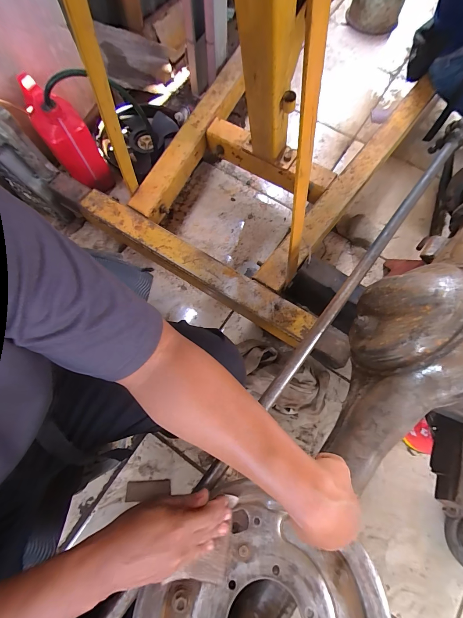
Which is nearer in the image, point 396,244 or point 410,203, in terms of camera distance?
point 410,203

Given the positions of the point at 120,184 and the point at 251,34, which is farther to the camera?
the point at 120,184

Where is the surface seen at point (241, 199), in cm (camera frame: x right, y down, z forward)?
(3.3, -36.8, 92.9)

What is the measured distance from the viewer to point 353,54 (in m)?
1.148

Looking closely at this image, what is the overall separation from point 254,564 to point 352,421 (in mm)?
233

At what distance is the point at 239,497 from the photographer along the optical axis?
37.2 centimetres

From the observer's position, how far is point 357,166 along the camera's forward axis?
0.787 metres

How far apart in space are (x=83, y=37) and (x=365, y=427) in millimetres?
719

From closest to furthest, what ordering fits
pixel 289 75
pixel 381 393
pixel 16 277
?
pixel 16 277 < pixel 381 393 < pixel 289 75

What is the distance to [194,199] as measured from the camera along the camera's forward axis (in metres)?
0.908

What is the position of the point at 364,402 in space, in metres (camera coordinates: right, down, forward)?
(0.210, 0.147, 0.438)

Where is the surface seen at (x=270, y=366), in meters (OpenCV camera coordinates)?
(0.100, 0.145, 0.703)

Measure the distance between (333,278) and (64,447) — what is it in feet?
2.049

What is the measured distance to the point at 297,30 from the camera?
48.3 cm

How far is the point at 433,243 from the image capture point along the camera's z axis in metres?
0.578

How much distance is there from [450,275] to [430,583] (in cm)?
71.1

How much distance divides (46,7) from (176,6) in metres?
0.461

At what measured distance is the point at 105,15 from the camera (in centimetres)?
93.5

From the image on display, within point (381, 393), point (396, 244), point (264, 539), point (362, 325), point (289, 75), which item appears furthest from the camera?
point (396, 244)

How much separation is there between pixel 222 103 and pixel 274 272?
0.553 meters

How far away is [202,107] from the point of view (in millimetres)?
818

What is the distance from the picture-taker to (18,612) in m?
0.248

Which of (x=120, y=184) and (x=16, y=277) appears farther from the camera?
(x=120, y=184)
